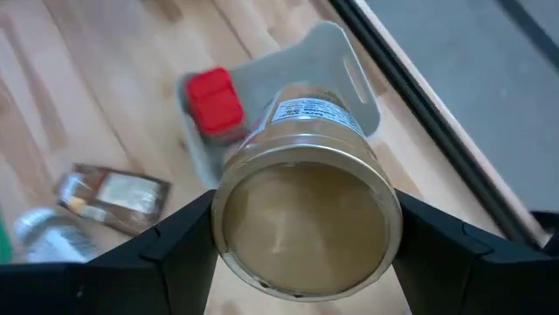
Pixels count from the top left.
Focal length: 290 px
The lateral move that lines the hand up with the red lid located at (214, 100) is 7.6 cm to the left.
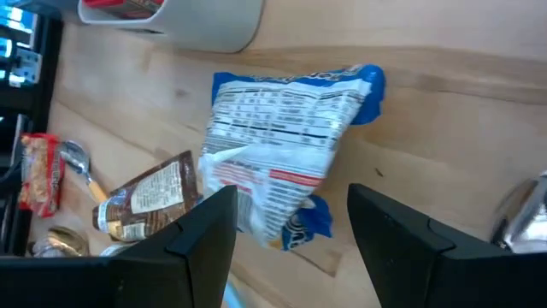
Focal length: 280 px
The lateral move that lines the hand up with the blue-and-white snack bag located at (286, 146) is 0.4 cm to the left.
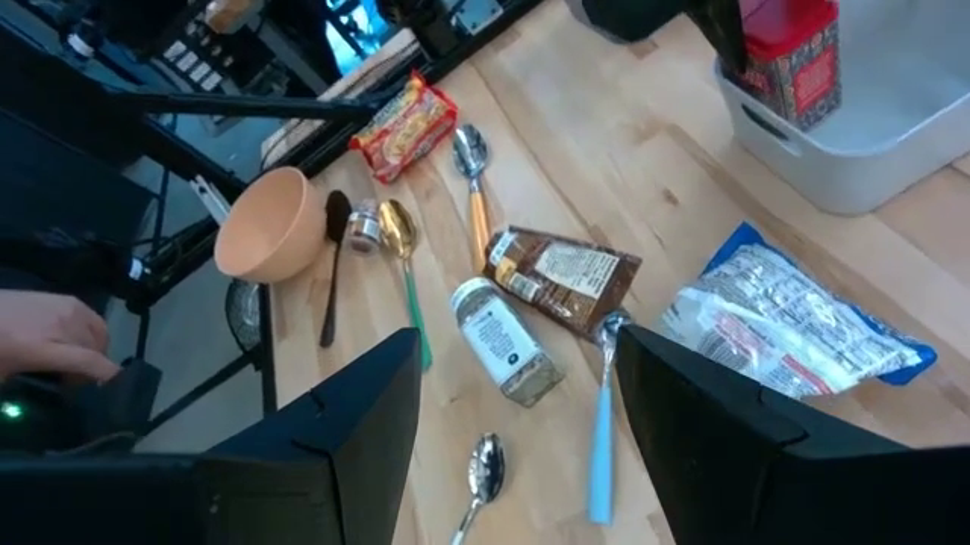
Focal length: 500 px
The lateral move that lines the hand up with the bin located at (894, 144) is 22.4 cm to the right.
